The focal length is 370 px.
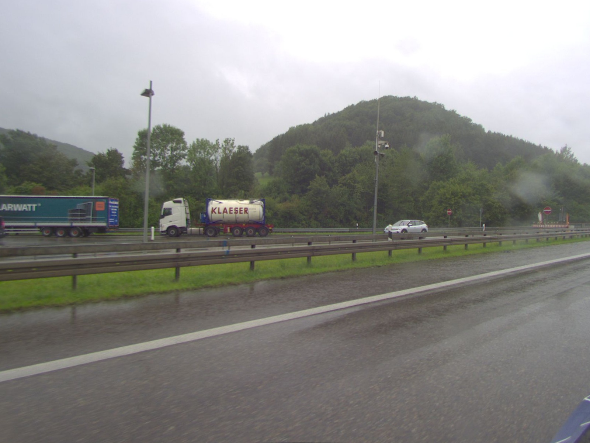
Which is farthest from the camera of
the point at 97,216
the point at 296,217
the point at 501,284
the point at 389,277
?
the point at 296,217

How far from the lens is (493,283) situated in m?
8.42

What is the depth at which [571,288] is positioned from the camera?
7.89m

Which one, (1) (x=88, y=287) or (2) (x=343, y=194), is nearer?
(1) (x=88, y=287)

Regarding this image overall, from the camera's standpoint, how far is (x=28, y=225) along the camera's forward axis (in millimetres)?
36725

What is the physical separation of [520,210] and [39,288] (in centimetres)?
6248

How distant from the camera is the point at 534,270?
10961mm

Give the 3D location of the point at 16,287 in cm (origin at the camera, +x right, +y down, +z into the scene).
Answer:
(-610, 139, 815)

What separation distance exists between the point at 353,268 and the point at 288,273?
2333 millimetres

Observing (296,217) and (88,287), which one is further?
(296,217)

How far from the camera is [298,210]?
7515 centimetres

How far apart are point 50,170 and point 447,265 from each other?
3500 inches

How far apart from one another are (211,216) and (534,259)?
3012cm

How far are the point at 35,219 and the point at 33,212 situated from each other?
0.76 meters

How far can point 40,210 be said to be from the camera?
36384mm

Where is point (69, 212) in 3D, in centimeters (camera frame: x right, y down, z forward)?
(-2226, -87, 3667)

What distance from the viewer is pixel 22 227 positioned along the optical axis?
3613cm

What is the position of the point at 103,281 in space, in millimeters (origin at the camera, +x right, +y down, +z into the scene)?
(-4534, 1372, 8805)

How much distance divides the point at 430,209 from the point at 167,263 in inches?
2294

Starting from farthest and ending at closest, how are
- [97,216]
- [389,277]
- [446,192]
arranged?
[446,192] → [97,216] → [389,277]

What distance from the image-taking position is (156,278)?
8.23 meters

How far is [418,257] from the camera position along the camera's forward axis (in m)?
13.3

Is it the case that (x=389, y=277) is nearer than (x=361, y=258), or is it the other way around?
(x=389, y=277)
